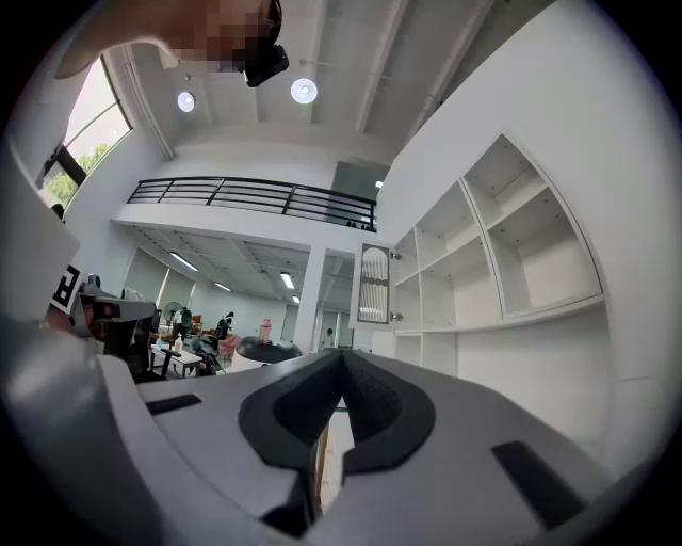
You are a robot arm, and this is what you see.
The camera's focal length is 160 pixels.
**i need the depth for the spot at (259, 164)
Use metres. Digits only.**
3.16

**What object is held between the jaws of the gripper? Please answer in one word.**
Nothing

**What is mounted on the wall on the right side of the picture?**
A white shelving unit

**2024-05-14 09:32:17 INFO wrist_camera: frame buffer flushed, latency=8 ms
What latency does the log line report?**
8 ms

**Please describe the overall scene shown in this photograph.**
The photograph shows a bright, high-ceilinged interior with white walls, an upper level and a cluttered work area beneath it. Empty white shelves with an open cabinet door are on the right, and a window is on the left. A grey and black gripper occupies the foreground, and part of a person's arm is visible at the top.

